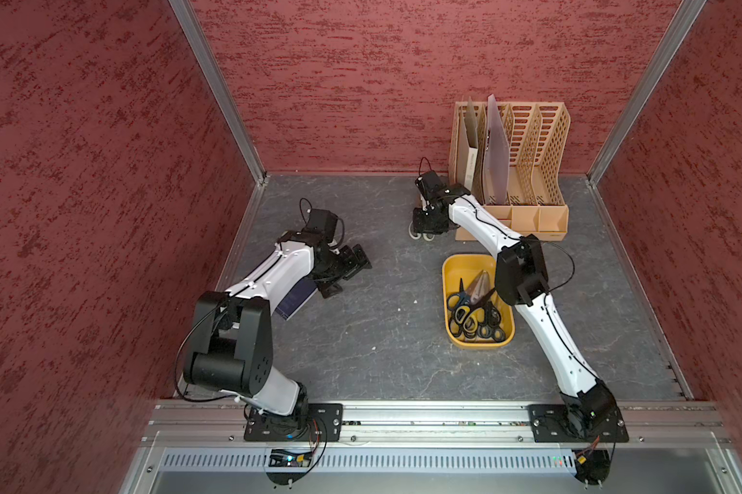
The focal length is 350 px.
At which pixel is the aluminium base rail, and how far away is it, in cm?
(382, 421), 77.2 cm
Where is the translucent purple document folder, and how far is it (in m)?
(497, 185), 1.190 m
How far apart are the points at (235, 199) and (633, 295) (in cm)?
121.8
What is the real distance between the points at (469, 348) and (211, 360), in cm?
58.6
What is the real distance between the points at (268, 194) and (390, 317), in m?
0.62
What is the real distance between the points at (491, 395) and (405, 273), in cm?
37.0
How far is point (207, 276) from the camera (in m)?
0.97
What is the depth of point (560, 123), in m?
1.06
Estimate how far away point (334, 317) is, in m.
0.91
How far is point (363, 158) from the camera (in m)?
1.23
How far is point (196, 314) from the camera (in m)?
0.46
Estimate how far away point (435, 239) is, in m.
1.07
